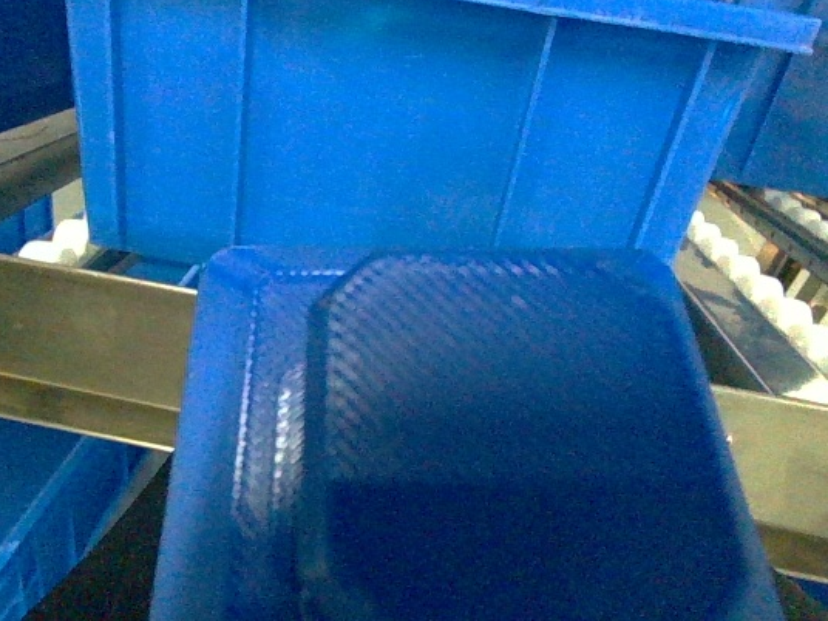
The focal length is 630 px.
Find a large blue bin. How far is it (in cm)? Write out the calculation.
Pixel: (280, 91)
Edges: (76, 79), (713, 164)
Size in the image = sqrt((713 - 76)^2 + (164 - 79)^2) = 643 px
Actual size: about 30.2 cm
Distance = focal length * actual size / size in the image = 630 * 30.2 / 643 = 29.6 cm
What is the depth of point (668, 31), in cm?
25.1
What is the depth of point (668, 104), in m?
0.27
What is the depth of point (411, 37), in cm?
27.2
